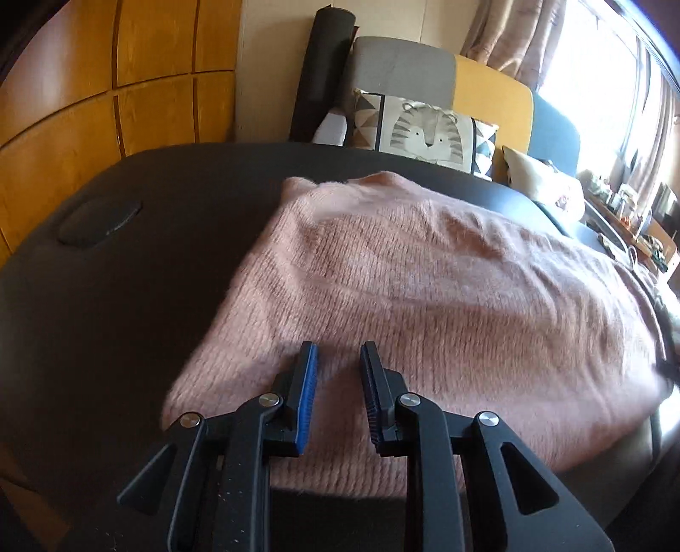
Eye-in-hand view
The distance from the camera to the printed tiger cushion seen at <425, 128> exceeds that to the black padded bench seen at <128, 297> by 52.2 cm.
The fuzzy pink knit sweater seen at <425, 297> sits 14.1 cm from the camera.
The distance between the camera and the spot at pixel <461, 121> comes out to 65.4 cm.
